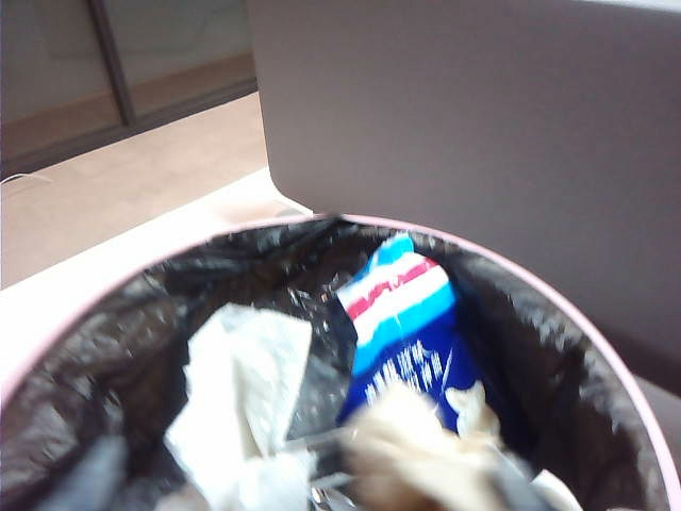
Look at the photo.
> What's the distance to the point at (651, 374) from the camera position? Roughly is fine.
Estimated at 47 centimeters.
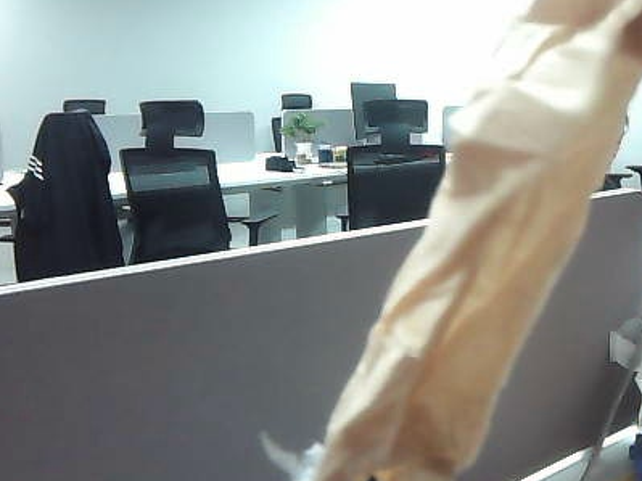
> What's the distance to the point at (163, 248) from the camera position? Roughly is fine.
Estimated at 323 centimeters.
